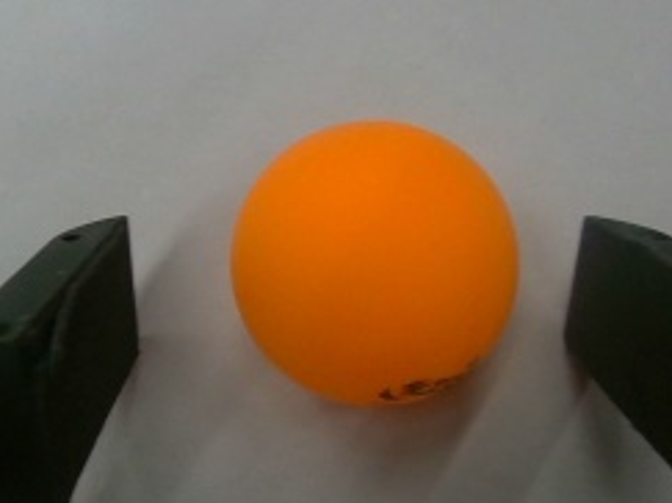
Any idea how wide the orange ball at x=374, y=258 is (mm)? Approximately 38 mm
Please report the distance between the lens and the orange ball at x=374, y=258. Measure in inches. Approximately 2.8 in
